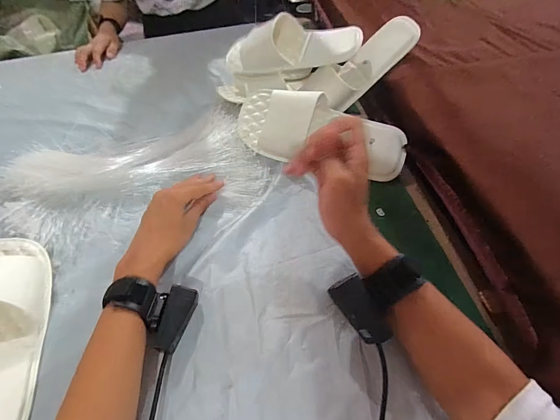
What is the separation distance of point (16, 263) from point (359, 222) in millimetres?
426

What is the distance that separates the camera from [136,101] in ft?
2.114

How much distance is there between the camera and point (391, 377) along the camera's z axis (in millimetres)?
318

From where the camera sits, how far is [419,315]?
0.993ft

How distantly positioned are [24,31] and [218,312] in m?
1.422

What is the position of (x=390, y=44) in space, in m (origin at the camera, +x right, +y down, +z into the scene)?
(0.183, -0.274, 0.515)

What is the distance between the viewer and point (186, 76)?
0.716m

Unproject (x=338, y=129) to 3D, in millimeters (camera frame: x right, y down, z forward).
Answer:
(64, -88, 340)

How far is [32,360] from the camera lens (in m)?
0.349

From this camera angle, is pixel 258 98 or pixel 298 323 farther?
pixel 258 98

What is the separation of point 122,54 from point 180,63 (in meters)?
0.174

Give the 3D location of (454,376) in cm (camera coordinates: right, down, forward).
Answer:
(15.8, 15.1, 28.0)

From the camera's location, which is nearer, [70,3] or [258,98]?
[258,98]

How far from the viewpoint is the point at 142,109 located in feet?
2.073

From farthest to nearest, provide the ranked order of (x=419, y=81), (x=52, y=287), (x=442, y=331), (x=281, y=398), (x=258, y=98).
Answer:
(x=258, y=98)
(x=419, y=81)
(x=52, y=287)
(x=281, y=398)
(x=442, y=331)

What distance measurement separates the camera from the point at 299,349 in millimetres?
345

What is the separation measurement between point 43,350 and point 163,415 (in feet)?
0.552

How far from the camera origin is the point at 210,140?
52.4 cm

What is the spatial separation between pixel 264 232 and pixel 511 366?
0.299 meters

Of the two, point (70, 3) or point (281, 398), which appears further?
point (70, 3)

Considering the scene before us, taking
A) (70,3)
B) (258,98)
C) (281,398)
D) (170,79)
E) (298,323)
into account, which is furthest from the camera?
(70,3)

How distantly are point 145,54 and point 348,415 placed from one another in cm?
87.0

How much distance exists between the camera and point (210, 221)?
453mm
